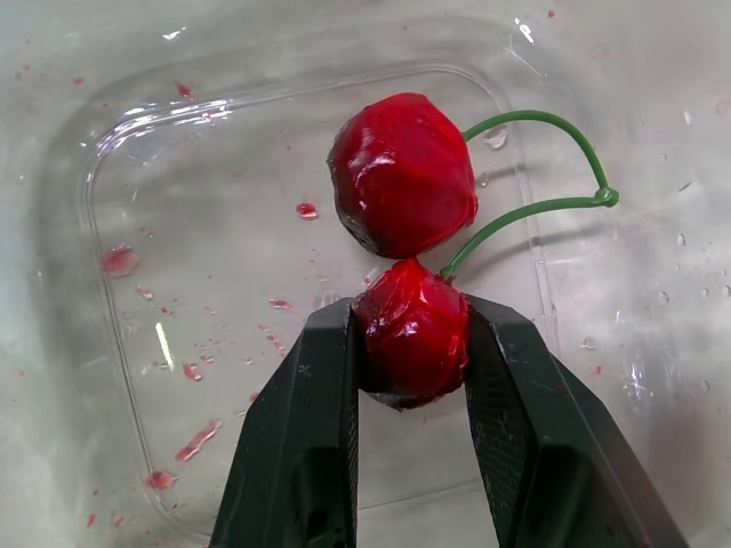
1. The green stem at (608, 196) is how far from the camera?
Approx. 110 millimetres.
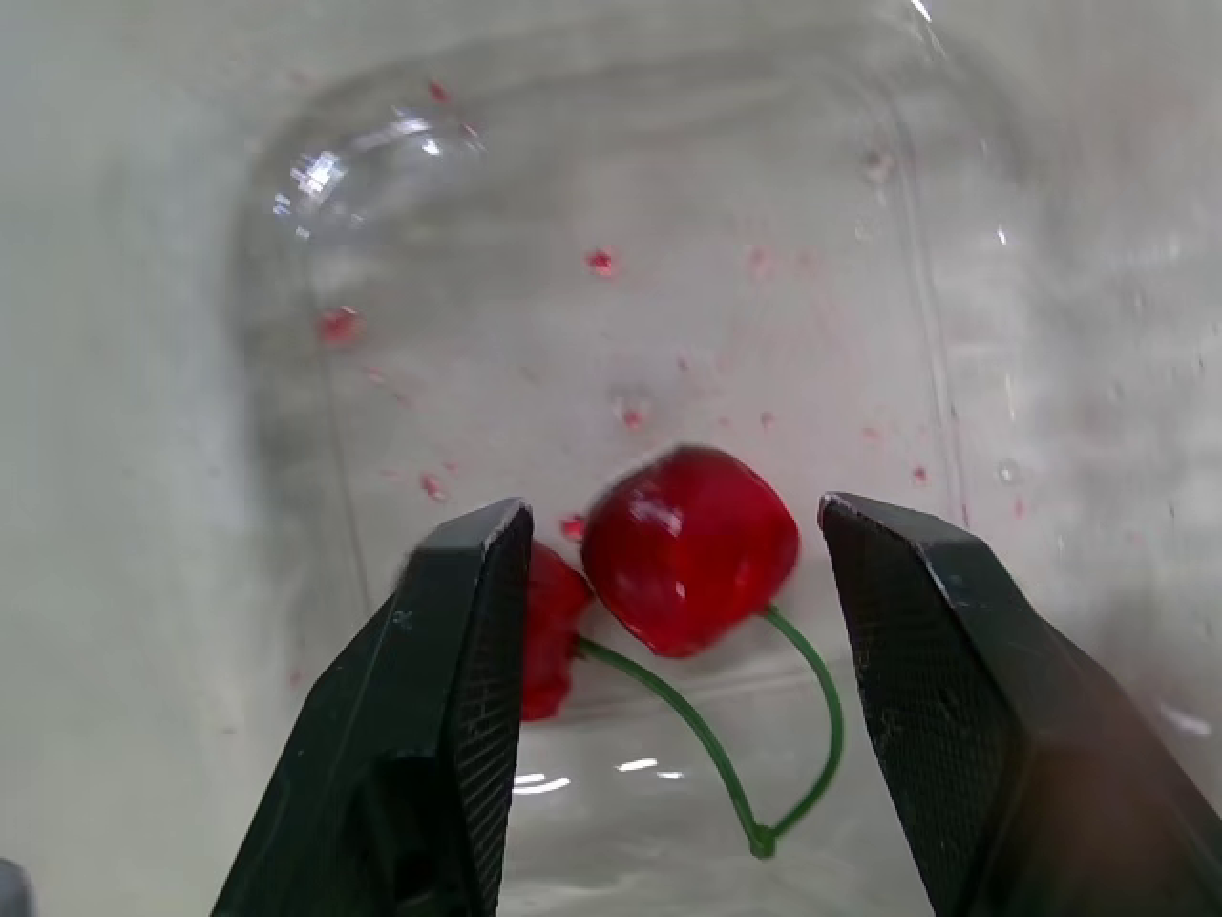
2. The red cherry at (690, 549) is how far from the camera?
Approx. 116 millimetres.
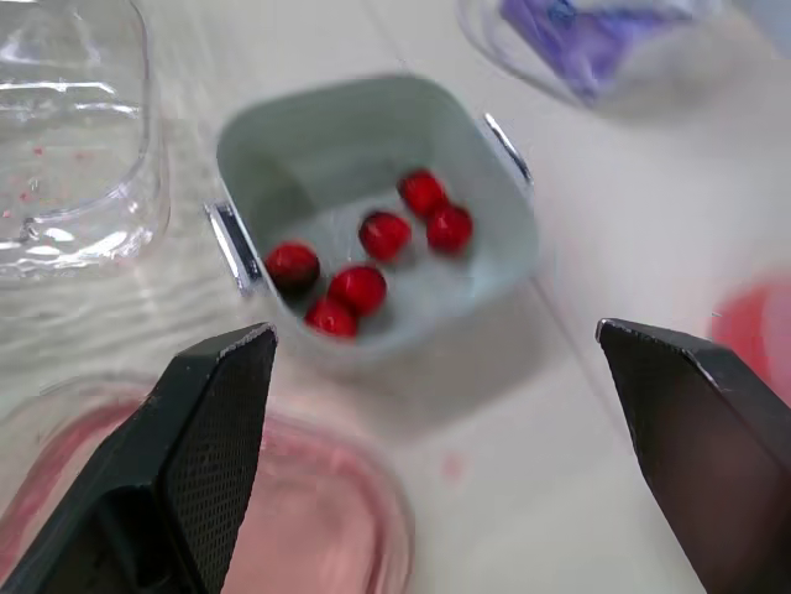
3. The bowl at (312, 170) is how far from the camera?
Approx. 297 millimetres.
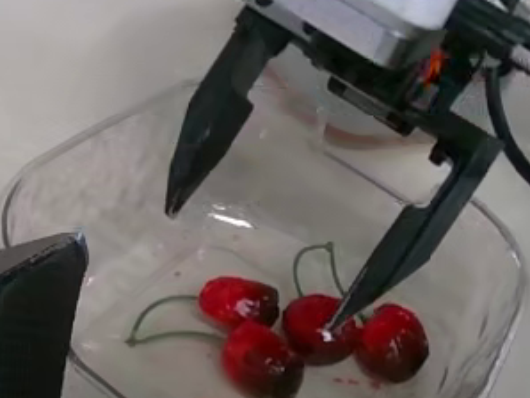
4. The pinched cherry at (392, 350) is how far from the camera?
Approx. 283 millimetres.
